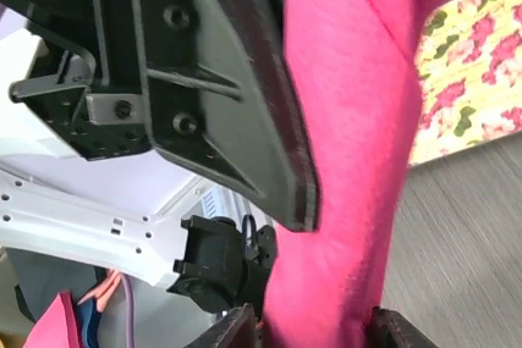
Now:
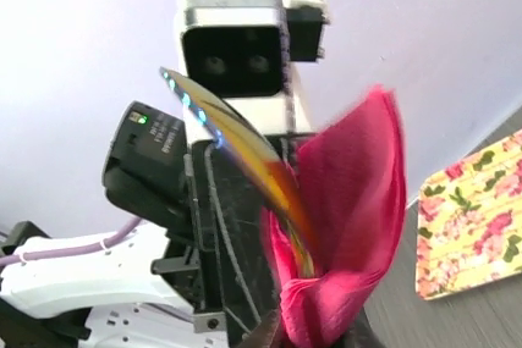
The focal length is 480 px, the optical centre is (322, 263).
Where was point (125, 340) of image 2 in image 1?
[6, 219]
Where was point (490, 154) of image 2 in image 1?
[443, 16]
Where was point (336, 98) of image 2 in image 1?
out of view
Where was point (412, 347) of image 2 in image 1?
hidden
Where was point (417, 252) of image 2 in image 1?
hidden
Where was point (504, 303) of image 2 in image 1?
[453, 180]
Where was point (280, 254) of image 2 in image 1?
moved
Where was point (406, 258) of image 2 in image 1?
hidden
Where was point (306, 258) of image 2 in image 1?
moved
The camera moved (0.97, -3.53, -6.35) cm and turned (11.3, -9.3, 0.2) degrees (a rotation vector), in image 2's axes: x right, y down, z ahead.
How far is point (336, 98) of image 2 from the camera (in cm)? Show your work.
Match in image 1: out of view, so can't triangulate
Depth by eye ≈ 69.3 cm
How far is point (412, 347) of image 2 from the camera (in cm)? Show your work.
Match in image 1: hidden, so can't triangulate
Depth by eye ≈ 60.2 cm
